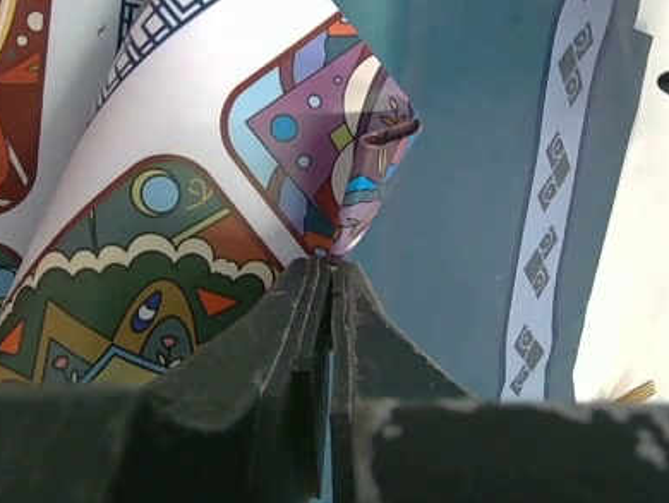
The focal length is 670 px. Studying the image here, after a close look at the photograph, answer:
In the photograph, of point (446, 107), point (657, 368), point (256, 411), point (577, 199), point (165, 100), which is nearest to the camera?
point (256, 411)

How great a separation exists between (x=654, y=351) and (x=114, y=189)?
50.2 centimetres

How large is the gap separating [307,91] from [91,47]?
0.06 m

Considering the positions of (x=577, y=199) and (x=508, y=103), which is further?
(x=577, y=199)

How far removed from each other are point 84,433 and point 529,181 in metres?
0.31

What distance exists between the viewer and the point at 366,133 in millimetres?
140

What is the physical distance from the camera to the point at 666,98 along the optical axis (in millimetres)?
404

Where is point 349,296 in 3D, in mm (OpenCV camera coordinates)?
(3, 7, 116)

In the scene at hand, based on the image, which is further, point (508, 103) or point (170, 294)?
point (508, 103)

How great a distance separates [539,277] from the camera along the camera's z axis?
0.35 m

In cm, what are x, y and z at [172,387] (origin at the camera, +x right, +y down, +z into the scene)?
(-1.9, 1.6, 8.0)

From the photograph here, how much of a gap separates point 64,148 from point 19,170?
12 millimetres

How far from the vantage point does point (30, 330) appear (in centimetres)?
13.5

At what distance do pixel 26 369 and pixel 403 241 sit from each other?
160 mm

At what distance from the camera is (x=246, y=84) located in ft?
0.44

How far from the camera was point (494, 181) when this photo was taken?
0.30 m

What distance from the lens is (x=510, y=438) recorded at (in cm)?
3.3

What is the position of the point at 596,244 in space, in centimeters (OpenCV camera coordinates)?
(15.5, -0.4, 39.3)

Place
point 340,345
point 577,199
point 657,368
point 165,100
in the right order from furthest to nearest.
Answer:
1. point 657,368
2. point 577,199
3. point 165,100
4. point 340,345

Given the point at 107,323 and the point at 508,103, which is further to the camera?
the point at 508,103

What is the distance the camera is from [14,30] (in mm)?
148

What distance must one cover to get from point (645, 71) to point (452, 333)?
0.649 feet

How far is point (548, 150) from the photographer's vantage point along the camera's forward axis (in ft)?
1.06
